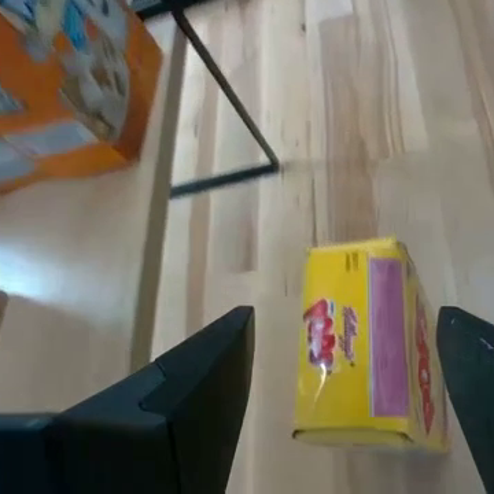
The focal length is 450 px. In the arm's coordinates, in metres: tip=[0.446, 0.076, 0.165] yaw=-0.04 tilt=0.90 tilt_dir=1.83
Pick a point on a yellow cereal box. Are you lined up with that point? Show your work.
Yellow cereal box: pixel (371, 391)
Spot straight below the gripper: (390, 369)
Gap right in the picture ≈ -0.007 m
Gap up in the picture ≈ -0.007 m
Picture right, in the arm's axes = (cos(yaw), sin(yaw)) = (cos(-0.04), sin(-0.04)) = (0.999, -0.040)
Picture up, in the arm's axes = (-sin(yaw), cos(yaw)) = (0.040, 0.999)
Move = gap right × picture right + gap up × picture up = -0.007 × (0.999, -0.040) + (-0.007) × (0.040, 0.999) = (-0.007, -0.007) m
New position = tip + move = (0.446, 0.076) + (-0.007, -0.007) = (0.439, 0.069) m
Length of the move = √((-0.007)² + (-0.007)²) = 0.010 m
Lined up (within 0.02 m)? 0.010 < 0.02, so yes
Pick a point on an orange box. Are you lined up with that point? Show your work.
Orange box: pixel (14, 80)
Spot straight below the gripper: (390, 369)
Gap right in the picture ≈ -0.103 m
Gap up in the picture ≈ 0.087 m
Picture right, in the arm's axes = (cos(yaw), sin(yaw)) = (cos(-0.04), sin(-0.04)) = (0.999, -0.040)
Picture up, in the arm's axes = (-sin(yaw), cos(yaw)) = (0.040, 0.999)
Move = gap right × picture right + gap up × picture up = -0.103 × (0.999, -0.040) + 0.087 × (0.040, 0.999) = (-0.099, 0.091) m
New position = tip + move = (0.446, 0.076) + (-0.099, 0.091) = (0.347, 0.167) m
Length of the move = √((-0.099)² + 0.091²) = 0.134 m
Lined up (within 0.02 m)? 0.134 ≥ 0.02, so no
